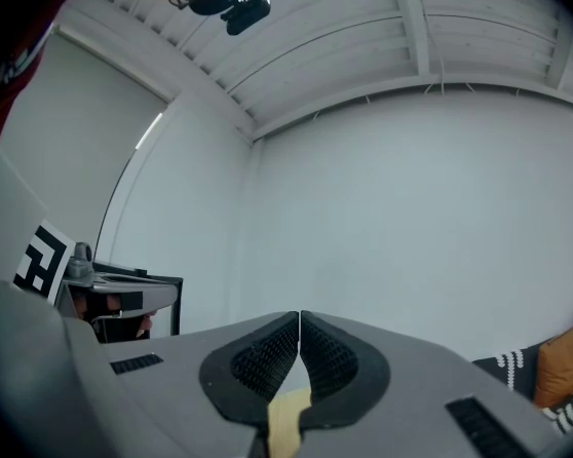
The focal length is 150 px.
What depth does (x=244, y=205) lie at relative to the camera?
5.271ft

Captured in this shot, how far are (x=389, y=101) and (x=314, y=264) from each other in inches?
66.68

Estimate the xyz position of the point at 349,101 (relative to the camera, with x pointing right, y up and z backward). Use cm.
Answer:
(66.1, 141.1, -132.8)

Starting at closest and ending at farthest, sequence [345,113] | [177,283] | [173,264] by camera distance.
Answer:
[177,283] → [173,264] → [345,113]

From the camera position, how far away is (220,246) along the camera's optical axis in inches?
56.22

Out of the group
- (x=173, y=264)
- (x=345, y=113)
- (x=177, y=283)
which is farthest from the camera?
(x=345, y=113)

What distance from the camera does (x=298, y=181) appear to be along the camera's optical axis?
1352 millimetres

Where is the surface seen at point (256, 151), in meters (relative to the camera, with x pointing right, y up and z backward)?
(-0.393, 0.982, -1.841)

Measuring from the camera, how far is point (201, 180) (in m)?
1.317

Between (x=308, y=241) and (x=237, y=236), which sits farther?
(x=237, y=236)

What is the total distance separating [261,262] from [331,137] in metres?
1.319

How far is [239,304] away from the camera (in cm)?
129.7

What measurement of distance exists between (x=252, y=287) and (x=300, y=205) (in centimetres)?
80.7

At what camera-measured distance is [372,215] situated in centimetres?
91.2

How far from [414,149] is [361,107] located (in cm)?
76.1

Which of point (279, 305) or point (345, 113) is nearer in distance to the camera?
point (279, 305)

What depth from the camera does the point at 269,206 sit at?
145.1 centimetres

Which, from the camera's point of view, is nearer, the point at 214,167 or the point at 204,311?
the point at 204,311

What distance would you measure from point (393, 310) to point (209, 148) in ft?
6.553

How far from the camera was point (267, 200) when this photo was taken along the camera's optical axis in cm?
149.1

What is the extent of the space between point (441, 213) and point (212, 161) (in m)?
1.908

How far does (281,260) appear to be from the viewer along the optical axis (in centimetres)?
119.6

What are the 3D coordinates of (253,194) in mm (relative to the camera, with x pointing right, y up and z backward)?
(-363, 373, -1645)
